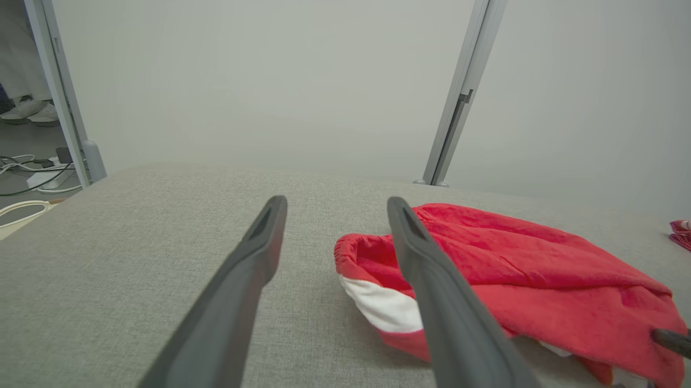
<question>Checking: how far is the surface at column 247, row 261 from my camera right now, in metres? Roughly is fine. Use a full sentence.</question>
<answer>The surface at column 247, row 261 lies at roughly 0.07 m from the camera.</answer>
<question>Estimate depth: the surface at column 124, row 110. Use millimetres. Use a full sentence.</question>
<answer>From the lens, the surface at column 124, row 110 is about 718 mm away.</answer>
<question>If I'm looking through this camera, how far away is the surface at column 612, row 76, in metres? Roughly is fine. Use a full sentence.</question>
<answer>The distance from the camera to the surface at column 612, row 76 is 0.64 m.</answer>
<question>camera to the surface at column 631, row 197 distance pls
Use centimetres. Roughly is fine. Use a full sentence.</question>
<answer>The estimated depth of the surface at column 631, row 197 from the camera is 81 cm.</answer>
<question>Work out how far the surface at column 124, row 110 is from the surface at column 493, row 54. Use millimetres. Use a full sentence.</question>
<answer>The surface at column 493, row 54 lies at a distance from the surface at column 124, row 110 of about 983 mm.</answer>
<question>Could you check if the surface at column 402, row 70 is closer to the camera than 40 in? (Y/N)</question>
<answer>Y</answer>
